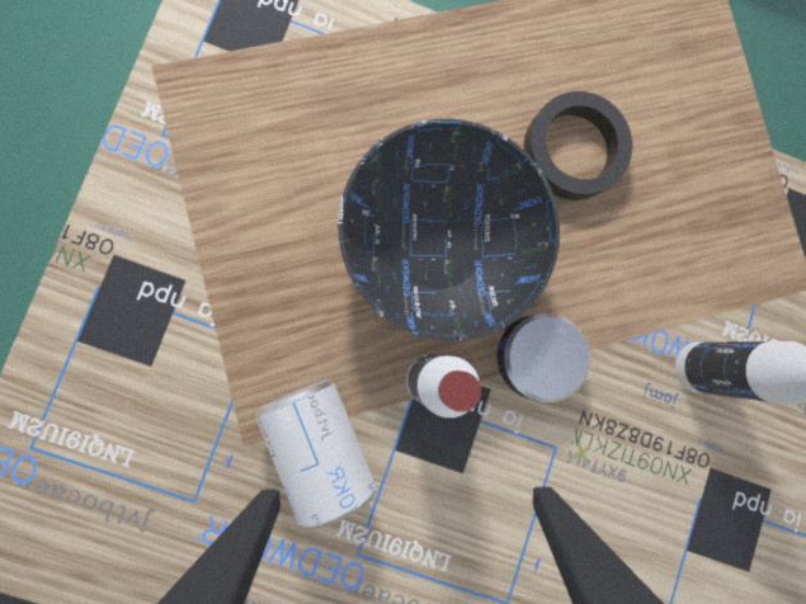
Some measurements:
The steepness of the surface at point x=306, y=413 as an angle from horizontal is 13°.
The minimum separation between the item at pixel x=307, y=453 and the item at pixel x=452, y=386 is 62 millimetres.
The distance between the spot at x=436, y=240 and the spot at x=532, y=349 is 143 millimetres.
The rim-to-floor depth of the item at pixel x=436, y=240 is 69 millimetres.
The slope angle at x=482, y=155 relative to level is 60°.
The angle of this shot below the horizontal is 82°.
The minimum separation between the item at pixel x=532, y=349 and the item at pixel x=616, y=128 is 124 millimetres.
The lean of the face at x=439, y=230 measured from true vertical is 90°.
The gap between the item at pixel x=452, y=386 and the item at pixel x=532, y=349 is 43 millimetres.
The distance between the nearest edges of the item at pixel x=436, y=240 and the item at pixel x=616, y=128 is 35 millimetres.
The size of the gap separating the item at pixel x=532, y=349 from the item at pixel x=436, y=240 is 20 millimetres.
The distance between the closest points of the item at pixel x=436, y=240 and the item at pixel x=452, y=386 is 13 millimetres.
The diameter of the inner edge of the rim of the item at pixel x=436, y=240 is 191 millimetres.
